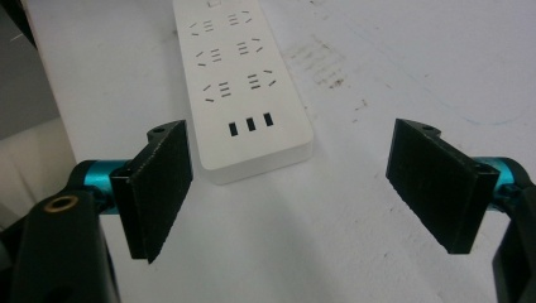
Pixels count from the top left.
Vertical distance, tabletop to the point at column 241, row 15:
30 millimeters
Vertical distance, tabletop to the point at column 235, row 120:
30 millimeters
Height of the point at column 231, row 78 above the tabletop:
30 millimeters
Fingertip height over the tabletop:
101 millimeters
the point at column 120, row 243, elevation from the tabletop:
0 millimeters
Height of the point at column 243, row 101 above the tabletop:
30 millimeters
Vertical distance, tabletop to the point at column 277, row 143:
30 millimeters
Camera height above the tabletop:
204 millimeters
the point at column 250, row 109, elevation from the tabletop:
30 millimeters
